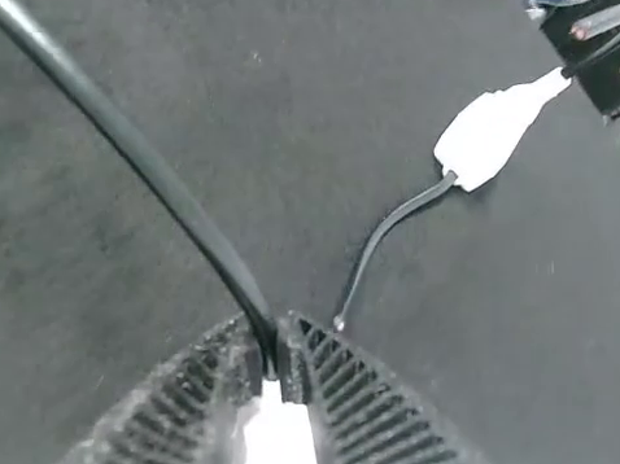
- how much deeper in the frame is the point at x=599, y=320 than the point at x=119, y=226
Measure in meters.
- About 0.121 m.
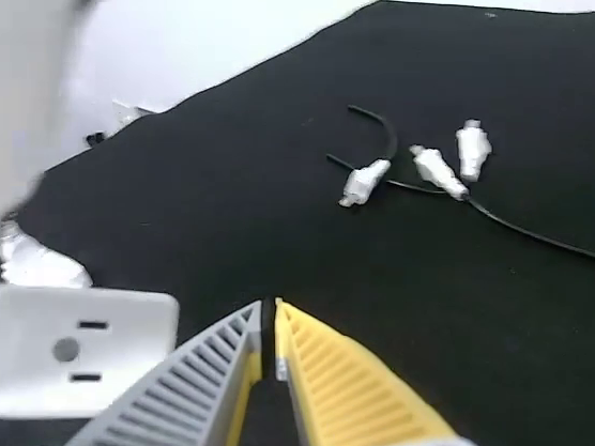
- how much deeper in the frame is the plain white wall at x=226, y=18 than the point at x=555, y=405
Measure in meters.
- About 0.768 m.
